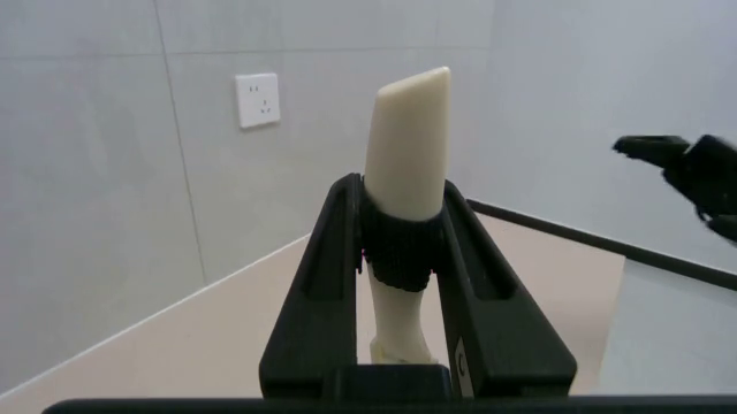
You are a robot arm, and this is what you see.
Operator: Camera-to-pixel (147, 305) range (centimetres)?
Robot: About 61.0 cm
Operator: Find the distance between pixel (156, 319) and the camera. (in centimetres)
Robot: About 62.4 cm
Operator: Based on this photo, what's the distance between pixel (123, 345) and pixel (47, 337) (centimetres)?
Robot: About 9.7 cm
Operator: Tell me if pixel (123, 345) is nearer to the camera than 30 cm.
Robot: No
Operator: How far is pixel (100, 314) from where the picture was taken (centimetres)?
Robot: About 55.1 cm
